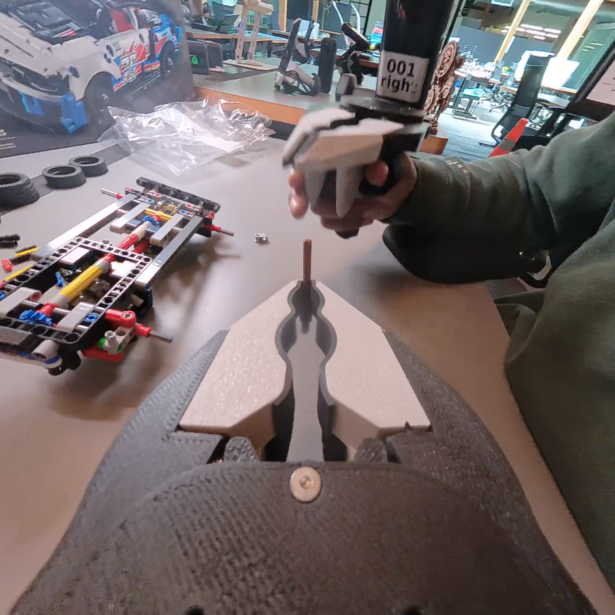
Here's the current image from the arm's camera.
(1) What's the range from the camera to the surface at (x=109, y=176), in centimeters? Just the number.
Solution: 37.8
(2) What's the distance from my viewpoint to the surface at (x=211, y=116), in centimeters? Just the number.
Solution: 50.9
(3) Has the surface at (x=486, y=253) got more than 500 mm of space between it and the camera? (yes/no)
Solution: no
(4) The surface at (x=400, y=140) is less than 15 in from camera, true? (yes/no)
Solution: yes
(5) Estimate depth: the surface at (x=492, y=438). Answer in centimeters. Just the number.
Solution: 6.3
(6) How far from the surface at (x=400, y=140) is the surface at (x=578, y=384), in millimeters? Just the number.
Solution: 211
